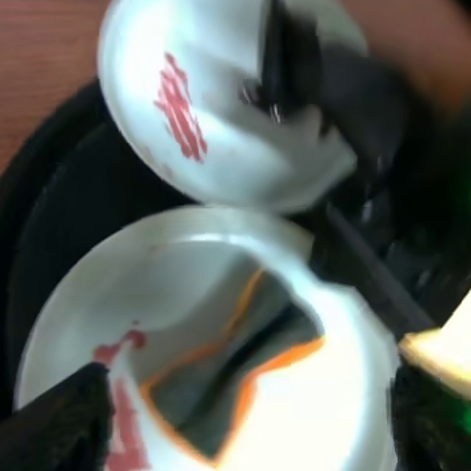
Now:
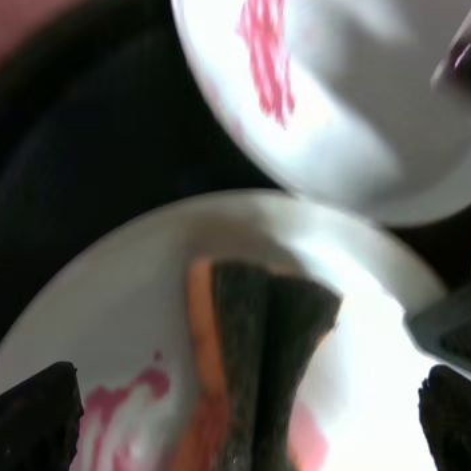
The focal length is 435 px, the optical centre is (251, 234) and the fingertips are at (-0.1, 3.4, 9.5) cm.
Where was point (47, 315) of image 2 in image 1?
[58, 304]
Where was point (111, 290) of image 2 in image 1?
[97, 284]
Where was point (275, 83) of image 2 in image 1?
[190, 135]
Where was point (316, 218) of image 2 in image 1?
[226, 217]
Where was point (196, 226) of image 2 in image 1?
[148, 236]
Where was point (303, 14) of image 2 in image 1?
[203, 84]
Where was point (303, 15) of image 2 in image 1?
[203, 84]
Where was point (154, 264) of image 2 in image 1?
[124, 265]
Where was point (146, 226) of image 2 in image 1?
[112, 240]
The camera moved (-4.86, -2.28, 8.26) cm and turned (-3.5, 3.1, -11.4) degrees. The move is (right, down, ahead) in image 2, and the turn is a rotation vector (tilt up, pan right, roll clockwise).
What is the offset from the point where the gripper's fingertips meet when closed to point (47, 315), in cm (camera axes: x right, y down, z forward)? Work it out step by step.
Match in image 1: (58, 304)
Lens distortion: small
With the camera's turn undone = (58, 304) rotated by (3.5, -3.1, 11.4) degrees = (23, 236)
Shift in y = 236 - 315 = -79 px
Pixels from centre = 236 - 234 = 2 px
Depth = (focal length * move down - pixels from centre * move ahead) / shift = (435 * (-2.28) - 2 * 8.26) / (-79) = (-991.8 - 16.52) / (-79) = -1008.32 / (-79) = 12.8 cm
Right of the camera = (x - centre x) * depth / focal length = (47 - 251) * 12.8 / 435 = -6.0 cm
Down from the camera = (y - centre y) * depth / focal length = (315 - 234) * 12.8 / 435 = 2.4 cm
From the fingertips = (right, down, depth) - fingertips = (-6.0, 2.4, 12.8) - (-0.1, 3.4, 9.5) = (-5.9, -1.0, 3.3) cm
Between the fingers? no
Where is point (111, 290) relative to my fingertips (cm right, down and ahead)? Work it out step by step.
Match in image 1: (97, 284)
Lens distortion: small
With the camera's turn undone = (97, 284) rotated by (3.5, -3.1, 11.4) degrees = (66, 224)
Shift in y = 224 - 290 = -66 px
Pixels from centre = 224 - 234 = -10 px
Depth = (focal length * move down - pixels from centre * move ahead) / shift = (435 * (-2.28) - (-10) * 8.26) / (-66) = (-991.8 - (-82.6)) / (-66) = -909.2 / (-66) = 13.8 cm
Right of the camera = (x - centre x) * depth / focal length = (111 - 251) * 13.8 / 435 = -4.4 cm
Down from the camera = (y - centre y) * depth / focal length = (290 - 234) * 13.8 / 435 = 1.8 cm
From the fingertips = (right, down, depth) - fingertips = (-4.4, 1.8, 13.8) - (-0.1, 3.4, 9.5) = (-4.3, -1.6, 4.3) cm
Between the fingers? no
